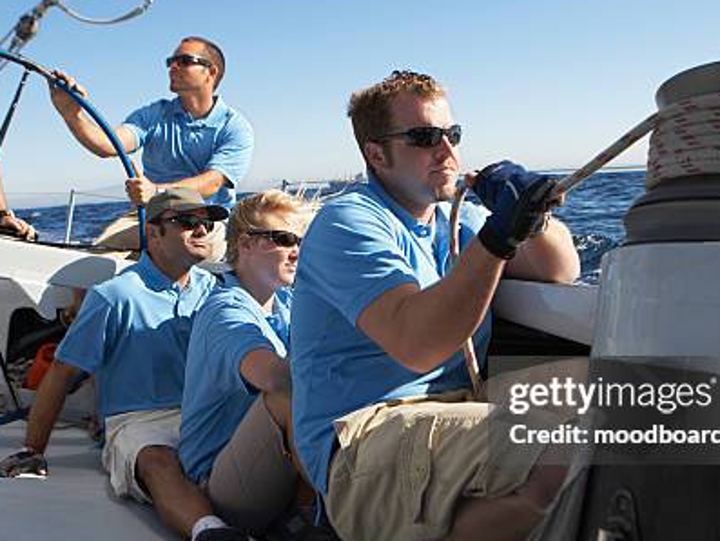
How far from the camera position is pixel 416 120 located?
1.70 m

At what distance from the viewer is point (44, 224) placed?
70.7ft

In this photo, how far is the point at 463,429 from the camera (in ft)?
4.59

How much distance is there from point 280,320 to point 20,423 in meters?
1.40

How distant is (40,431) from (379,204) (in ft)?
4.58

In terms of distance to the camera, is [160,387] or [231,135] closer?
[160,387]

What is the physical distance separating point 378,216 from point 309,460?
17.2 inches

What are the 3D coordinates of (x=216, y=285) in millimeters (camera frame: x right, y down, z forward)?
(-450, 49, 2940)

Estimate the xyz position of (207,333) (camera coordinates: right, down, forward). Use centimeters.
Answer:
(-35, 15, 217)

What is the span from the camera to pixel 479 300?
132cm

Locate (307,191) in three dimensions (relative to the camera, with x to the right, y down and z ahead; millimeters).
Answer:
(-396, -596, 7062)

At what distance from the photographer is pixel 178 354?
8.86ft

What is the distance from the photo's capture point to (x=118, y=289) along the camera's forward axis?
264 cm

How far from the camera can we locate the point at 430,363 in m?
1.40

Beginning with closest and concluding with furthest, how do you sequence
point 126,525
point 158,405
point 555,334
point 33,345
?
point 555,334, point 126,525, point 158,405, point 33,345

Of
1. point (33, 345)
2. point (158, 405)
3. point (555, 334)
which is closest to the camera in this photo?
point (555, 334)

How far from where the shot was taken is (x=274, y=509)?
6.43 ft

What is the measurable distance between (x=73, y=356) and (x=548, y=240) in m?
1.39

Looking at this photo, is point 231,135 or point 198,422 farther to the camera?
point 231,135

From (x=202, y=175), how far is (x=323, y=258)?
7.34ft

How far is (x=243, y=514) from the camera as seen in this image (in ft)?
6.44

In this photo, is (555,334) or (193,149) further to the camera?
(193,149)

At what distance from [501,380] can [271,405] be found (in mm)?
539
